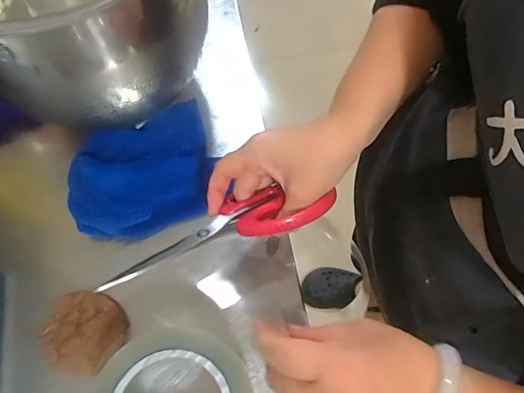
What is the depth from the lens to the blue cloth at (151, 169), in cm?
44.4
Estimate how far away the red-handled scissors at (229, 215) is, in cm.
34.1
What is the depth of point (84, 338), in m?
0.384
